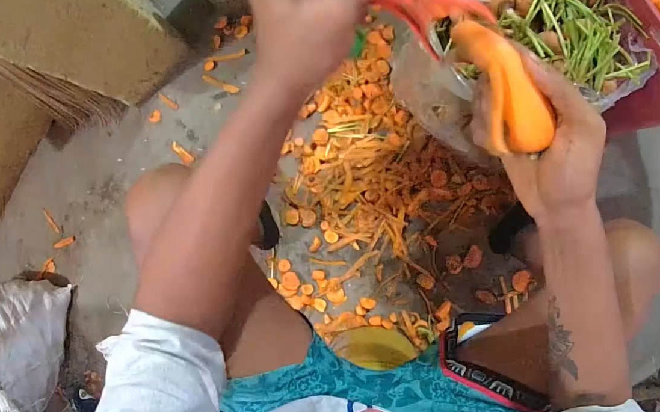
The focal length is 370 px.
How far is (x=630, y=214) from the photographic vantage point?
0.73 metres

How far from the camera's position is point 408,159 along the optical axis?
0.82 m

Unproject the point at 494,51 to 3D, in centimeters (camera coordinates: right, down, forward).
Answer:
(10.2, -10.3, 20.8)

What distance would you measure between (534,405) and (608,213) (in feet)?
2.25

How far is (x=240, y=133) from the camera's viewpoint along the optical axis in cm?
24.1

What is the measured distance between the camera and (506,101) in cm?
21.0

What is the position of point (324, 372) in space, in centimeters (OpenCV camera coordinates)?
(-1.0, 20.6, 42.7)

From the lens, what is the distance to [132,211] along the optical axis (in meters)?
0.32

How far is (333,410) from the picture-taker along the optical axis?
352 mm

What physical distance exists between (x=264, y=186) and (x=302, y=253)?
1.941 ft

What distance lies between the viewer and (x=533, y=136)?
0.21 m

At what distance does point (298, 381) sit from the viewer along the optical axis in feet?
1.31

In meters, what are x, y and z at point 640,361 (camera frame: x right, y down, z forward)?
(0.970, 0.456, 0.772)

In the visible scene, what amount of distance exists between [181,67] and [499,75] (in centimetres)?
88.7

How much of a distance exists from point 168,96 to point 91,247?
493 millimetres

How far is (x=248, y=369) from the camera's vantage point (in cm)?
37.0

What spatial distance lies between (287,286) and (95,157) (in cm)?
67.5

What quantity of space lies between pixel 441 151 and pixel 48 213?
117.2 centimetres
